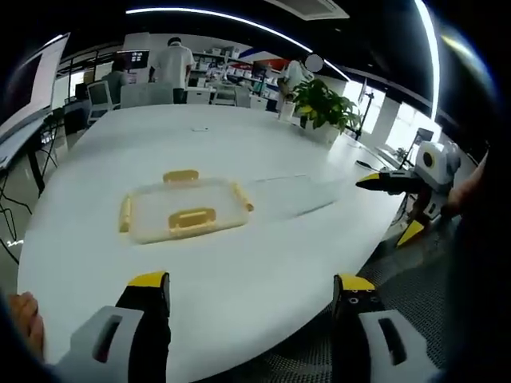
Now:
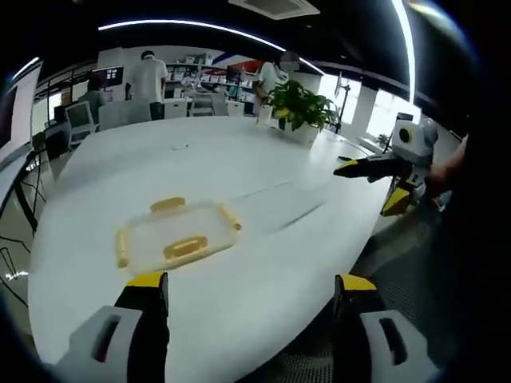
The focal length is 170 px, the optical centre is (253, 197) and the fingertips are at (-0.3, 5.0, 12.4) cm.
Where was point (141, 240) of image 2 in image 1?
[148, 207]
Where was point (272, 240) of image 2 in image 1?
[283, 226]
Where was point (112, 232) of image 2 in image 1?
[120, 197]
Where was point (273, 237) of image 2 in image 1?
[285, 224]
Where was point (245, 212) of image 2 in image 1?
[258, 195]
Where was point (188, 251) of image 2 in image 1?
[195, 223]
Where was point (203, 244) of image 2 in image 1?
[211, 218]
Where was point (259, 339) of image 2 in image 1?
[257, 331]
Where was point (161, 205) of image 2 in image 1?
[174, 175]
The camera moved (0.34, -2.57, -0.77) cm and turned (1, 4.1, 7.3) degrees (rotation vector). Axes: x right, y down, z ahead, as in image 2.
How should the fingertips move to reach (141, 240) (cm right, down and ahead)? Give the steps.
Match in image 1: (148, 207)
Lens distortion: too large to triangulate
Depth ≈ 21.4 cm
Right of the camera ≈ -17.3 cm
Down from the camera ≈ 6.7 cm
Offset = (right, down, depth) − fingertips = (-17.3, 6.7, 21.4) − (-0.3, 5.0, 12.4) = (-17.0, 1.7, 9.0) cm
Between the fingers? no
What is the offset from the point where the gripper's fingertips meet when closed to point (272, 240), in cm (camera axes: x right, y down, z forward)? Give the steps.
Match in image 1: (283, 226)
Lens distortion: small
Corrected for the turn = (283, 226) rotated by (-1, -4.1, -7.3) degrees = (274, 225)
Shift in y = 225 − 240 = -15 px
Pixels from centre = 225 − 197 = 28 px
Depth = (focal length × move down − pixels from centre × move ahead) / shift = (170 × (-2.57) − 28 × (-0.77)) / (-15) = (-436.9 − (-21.56)) / (-15) = -415.34 / (-15) = 27.7 cm
Right of the camera ≈ 3.2 cm
Down from the camera ≈ 7.3 cm
Offset = (right, down, depth) − fingertips = (3.2, 7.3, 27.7) − (-0.3, 5.0, 12.4) = (3.5, 2.3, 15.3) cm
Between the fingers? no
